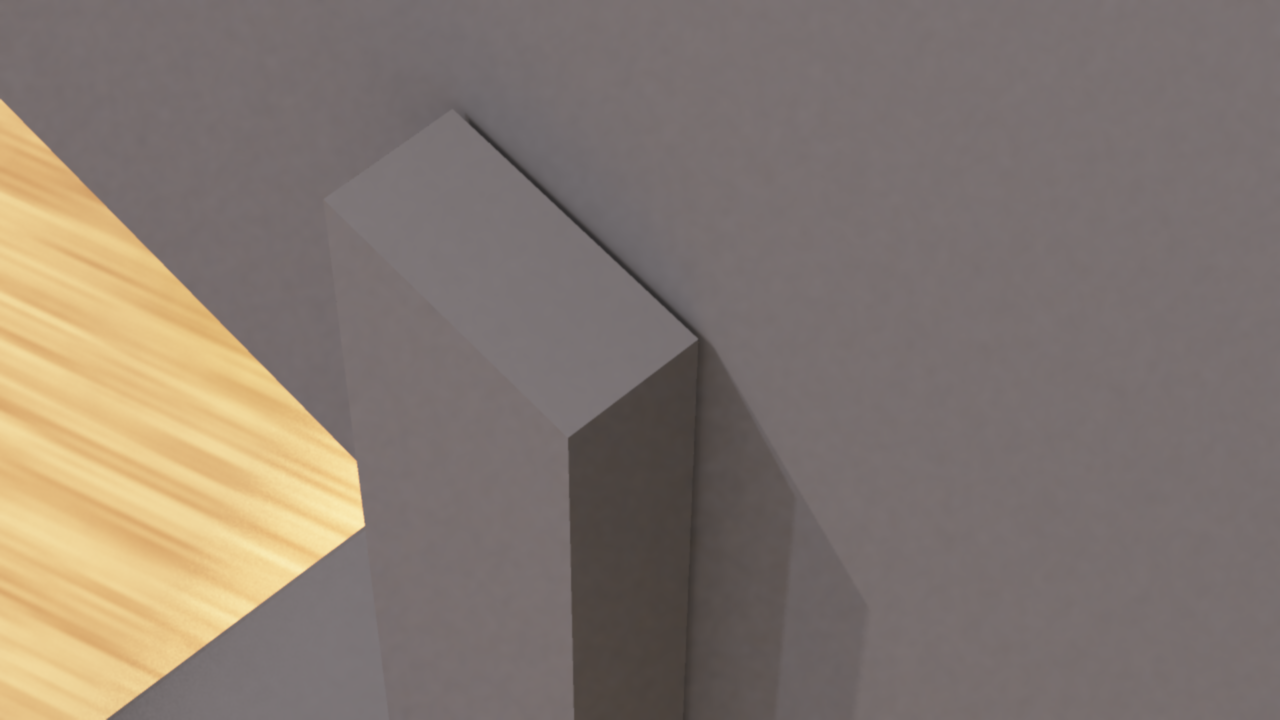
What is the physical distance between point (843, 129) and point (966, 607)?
8.7 centimetres

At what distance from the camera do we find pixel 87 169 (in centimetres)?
68.6

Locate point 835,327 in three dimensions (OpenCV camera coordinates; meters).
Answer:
(0.026, -0.004, 0.452)

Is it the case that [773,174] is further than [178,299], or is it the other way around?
[178,299]

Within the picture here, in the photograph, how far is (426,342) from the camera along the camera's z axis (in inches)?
19.74

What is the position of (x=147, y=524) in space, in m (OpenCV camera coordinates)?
(-0.115, 0.039, 0.791)

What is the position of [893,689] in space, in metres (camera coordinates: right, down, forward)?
(0.038, 0.050, 0.512)

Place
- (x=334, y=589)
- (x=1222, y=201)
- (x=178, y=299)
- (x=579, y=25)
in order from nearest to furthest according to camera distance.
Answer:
(x=1222, y=201), (x=579, y=25), (x=334, y=589), (x=178, y=299)

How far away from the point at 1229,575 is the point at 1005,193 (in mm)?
55

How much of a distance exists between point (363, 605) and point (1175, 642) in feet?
1.196

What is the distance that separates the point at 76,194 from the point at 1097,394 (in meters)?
0.479

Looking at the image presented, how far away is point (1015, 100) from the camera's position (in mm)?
380

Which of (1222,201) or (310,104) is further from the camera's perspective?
(310,104)

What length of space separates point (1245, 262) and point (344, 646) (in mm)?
428

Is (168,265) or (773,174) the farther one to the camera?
(168,265)

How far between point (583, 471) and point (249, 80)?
0.123 metres

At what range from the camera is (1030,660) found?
46.6cm

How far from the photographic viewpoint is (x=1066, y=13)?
36.1 cm

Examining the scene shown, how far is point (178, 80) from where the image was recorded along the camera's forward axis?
1.991 ft

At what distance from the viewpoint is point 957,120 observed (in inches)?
15.47

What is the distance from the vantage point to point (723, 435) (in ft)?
1.657

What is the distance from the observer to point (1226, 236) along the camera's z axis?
14.26 inches

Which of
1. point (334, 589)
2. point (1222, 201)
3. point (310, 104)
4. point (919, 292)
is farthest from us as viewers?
point (334, 589)
